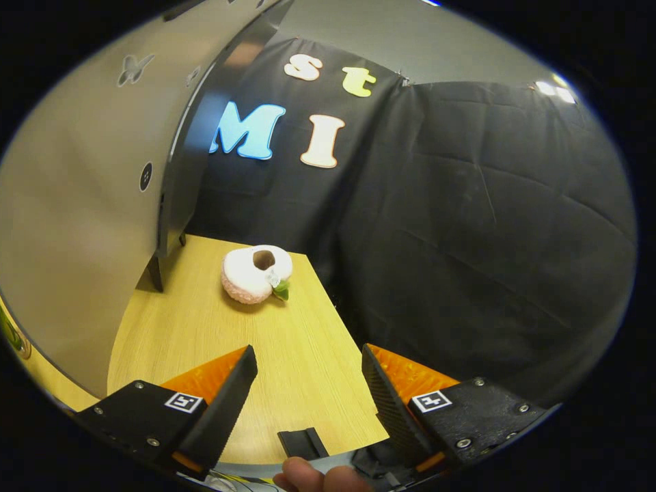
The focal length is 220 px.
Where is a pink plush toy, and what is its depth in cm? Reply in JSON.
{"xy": [253, 273], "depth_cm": 45.9}
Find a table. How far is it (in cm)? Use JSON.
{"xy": [281, 369], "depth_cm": 34.9}
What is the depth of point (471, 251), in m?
0.567
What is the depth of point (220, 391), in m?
0.081
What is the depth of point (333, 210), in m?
1.019
